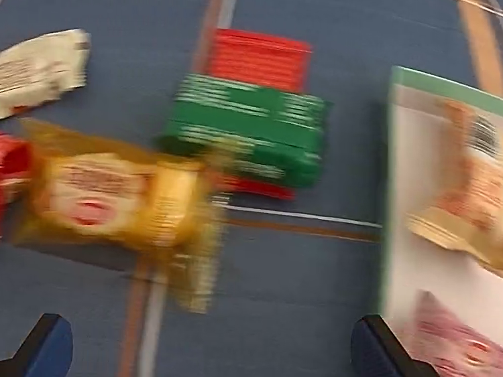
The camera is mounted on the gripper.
Operator: Starting above the green packet near 271,126, does the gripper need to move right in the image to reach the orange-and-cream packet near 469,217?
Robot: yes
Operator: Trimming the image from the bottom edge upward, which of the orange-and-cream packet near 469,217 or the green packet near 271,126 stays visible longer?
Robot: the green packet
Operator: If you listed the objects in the order a Hebrew reader scans a line, which comes first, the green packet near 271,126 or the orange-and-cream packet near 469,217?
Robot: the orange-and-cream packet
